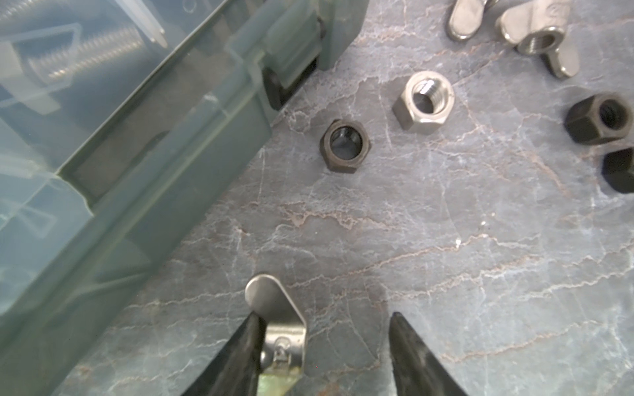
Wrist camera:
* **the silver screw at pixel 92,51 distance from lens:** 8 centimetres
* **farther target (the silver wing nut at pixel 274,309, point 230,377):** the silver wing nut at pixel 274,309
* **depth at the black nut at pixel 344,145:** 10 centimetres
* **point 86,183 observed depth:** 10 centimetres
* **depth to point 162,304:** 10 centimetres
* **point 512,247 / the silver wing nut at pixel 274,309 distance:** 11 centimetres
